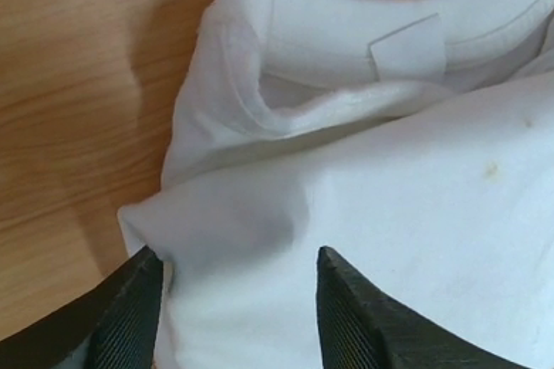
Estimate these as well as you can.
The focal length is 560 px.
Operator: Planning a pinch grasp on the small neck tag at (408, 47): how wide is it?
Robot: 19 mm
Operator: Please report the distance between the lens and the small neck tag at (408, 47).
Robot: 185 mm
